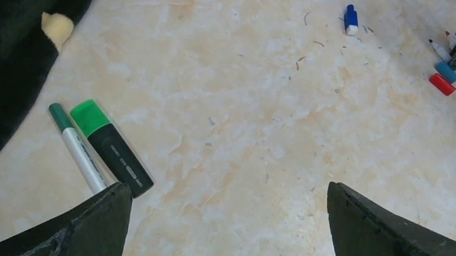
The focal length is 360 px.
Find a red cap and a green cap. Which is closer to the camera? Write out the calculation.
Red cap: at (438, 80), depth ≈ 44.2 cm
Green cap: at (88, 115), depth ≈ 34.4 cm
Compare the depths: 34.4 < 44.2
Answer: green cap
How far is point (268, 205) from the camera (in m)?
0.361
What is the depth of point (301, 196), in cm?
37.0
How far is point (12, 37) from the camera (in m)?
0.321
